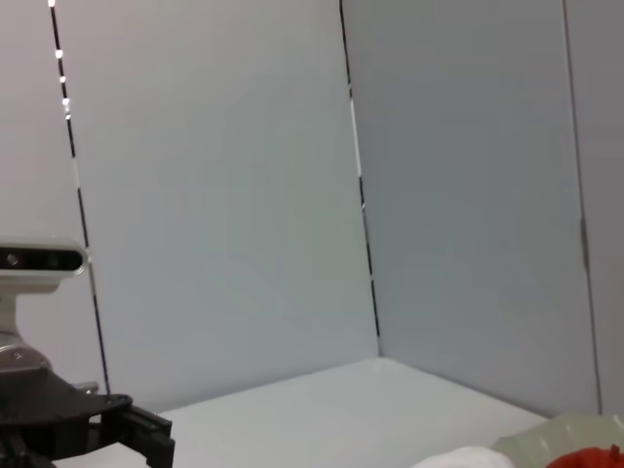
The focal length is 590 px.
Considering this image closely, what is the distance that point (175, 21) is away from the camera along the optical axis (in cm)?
80.9

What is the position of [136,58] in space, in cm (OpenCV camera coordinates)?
(-24.3, -23.5, 79.3)

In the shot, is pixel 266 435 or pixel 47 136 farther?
pixel 47 136

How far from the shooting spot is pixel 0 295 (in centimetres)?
37.9

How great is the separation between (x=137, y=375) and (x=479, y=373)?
449mm

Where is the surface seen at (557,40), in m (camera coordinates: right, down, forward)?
(0.221, -0.181, 0.552)

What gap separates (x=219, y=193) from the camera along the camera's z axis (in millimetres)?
836

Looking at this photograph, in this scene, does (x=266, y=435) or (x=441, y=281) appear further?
(x=441, y=281)

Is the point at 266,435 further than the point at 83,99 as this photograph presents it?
No

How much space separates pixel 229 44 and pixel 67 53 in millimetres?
212

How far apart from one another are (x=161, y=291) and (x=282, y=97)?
0.325 meters

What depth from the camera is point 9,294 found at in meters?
0.385

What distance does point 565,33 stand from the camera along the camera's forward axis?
54.3 cm

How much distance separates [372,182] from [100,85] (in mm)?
397

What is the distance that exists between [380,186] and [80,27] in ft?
1.487

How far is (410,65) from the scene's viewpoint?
76.0 centimetres

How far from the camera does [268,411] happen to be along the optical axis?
2.421ft

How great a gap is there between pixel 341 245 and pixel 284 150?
0.168 metres

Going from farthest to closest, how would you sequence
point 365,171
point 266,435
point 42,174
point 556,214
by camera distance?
point 365,171
point 42,174
point 266,435
point 556,214

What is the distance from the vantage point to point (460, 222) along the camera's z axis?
2.339ft

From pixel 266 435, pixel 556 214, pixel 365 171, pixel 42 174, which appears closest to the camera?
pixel 556 214

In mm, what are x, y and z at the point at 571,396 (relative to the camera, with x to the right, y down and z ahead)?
(253, 161, 596)

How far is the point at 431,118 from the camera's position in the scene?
73.5 cm
